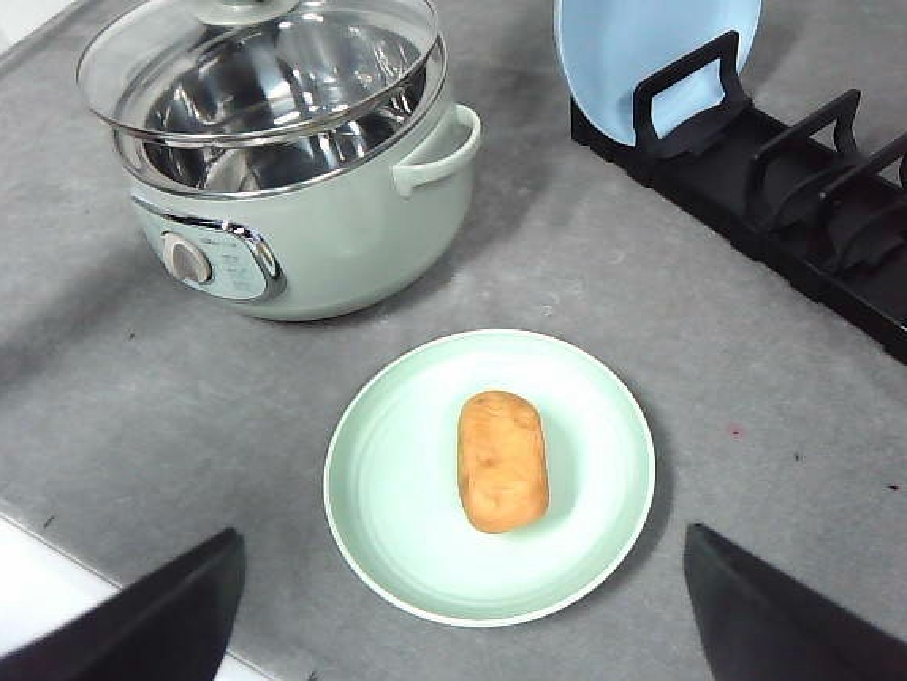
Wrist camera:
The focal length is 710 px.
Q1. Within the frame, could more equal-width items be lined up side by side to the right of the black plate rack near (716, 162) than to its left?
A1. No.

Q2. If a slot were just wide enough for the green plate near (404, 534) to pass through, could the matte oval potato pass through it too?
A2. Yes.

Q3. In pixel coordinates with the origin at the top-left and y increasing downward, which has the smaller y value: the handle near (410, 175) or the matte oval potato?
A3. The handle.

